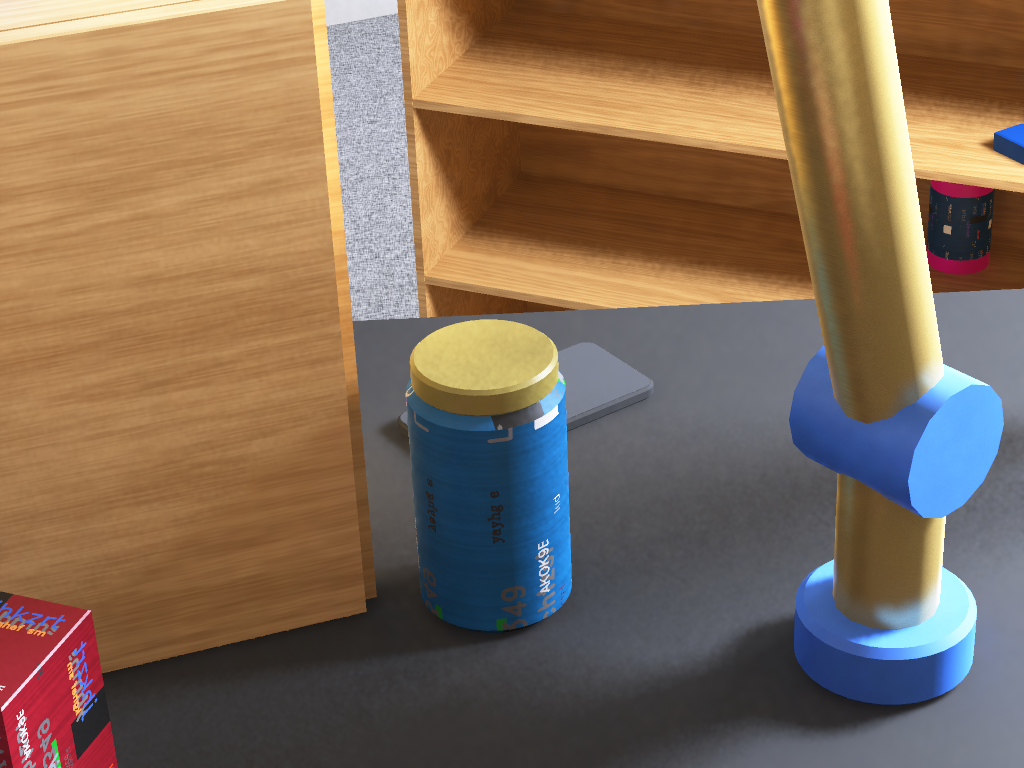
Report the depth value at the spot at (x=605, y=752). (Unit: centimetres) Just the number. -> 106.0
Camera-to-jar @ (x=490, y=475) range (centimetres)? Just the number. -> 108.7
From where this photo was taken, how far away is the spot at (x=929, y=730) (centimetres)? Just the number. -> 106.4
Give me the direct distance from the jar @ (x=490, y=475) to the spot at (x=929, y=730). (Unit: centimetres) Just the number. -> 24.3
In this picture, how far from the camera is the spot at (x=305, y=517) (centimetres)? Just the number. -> 111.8
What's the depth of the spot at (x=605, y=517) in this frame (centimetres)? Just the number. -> 123.0
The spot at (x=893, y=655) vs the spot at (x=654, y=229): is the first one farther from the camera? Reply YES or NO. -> NO
